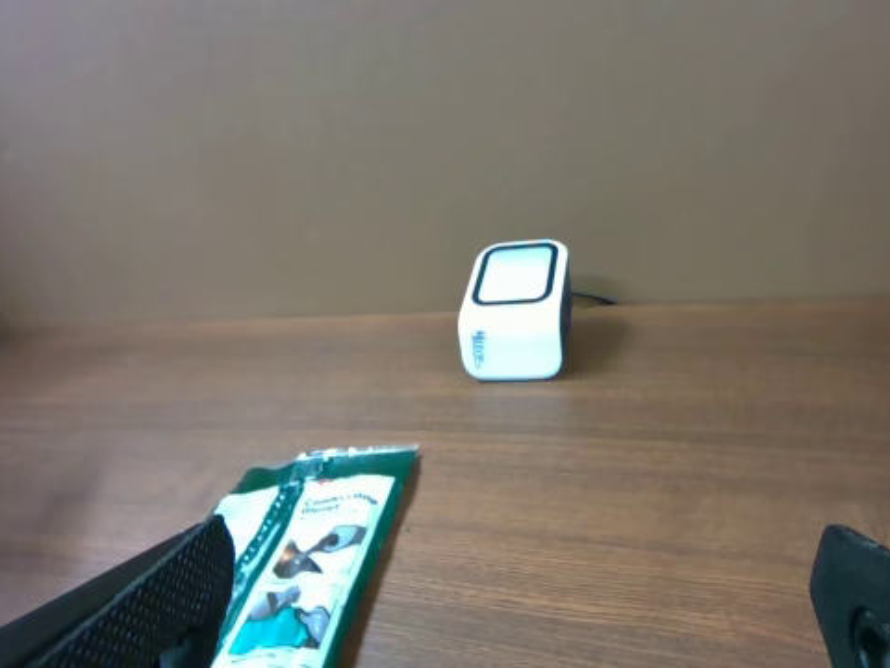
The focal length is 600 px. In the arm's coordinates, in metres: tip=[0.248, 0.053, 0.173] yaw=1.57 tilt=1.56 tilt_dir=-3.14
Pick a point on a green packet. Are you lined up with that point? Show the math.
Green packet: at (308, 511)
Going straight down, the gripper lands: below the picture
Error right in the picture ~ -0.163 m
Error up in the picture ~ 0.220 m
Picture right, in the arm's axes = (cos(yaw), sin(yaw)) = (cos(1.57), sin(1.57)) = (0.001, 1.000)
Picture up, in the arm's axes = (-sin(yaw), cos(yaw)) = (-1.000, 0.001)
Move = error right * picture right + error up * picture up = -0.163 * (0.001, 1.000) + 0.220 * (-1.000, 0.001) = (-0.220, -0.163) m
New position = tip + move = (0.248, 0.053) + (-0.220, -0.163) = (0.028, -0.110) m
Length of the move = sqrt((-0.220)**2 + (-0.163)**2) = 0.274 m
Lined up (within 0.02 m)? 0.274 >= 0.02, so no
